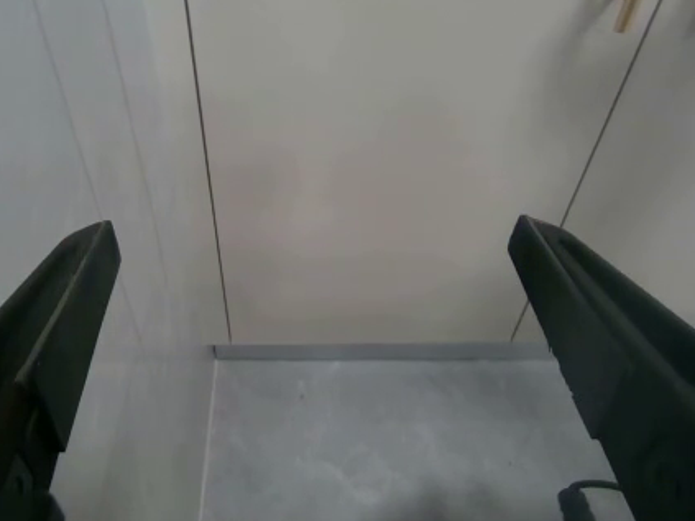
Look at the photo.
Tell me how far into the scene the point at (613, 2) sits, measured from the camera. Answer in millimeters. 468
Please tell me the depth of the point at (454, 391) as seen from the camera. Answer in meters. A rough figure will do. 0.85
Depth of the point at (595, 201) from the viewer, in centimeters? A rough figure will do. 62
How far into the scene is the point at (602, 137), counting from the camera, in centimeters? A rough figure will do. 56
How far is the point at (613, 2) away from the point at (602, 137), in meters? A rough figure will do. 0.14
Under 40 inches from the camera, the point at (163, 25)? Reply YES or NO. YES
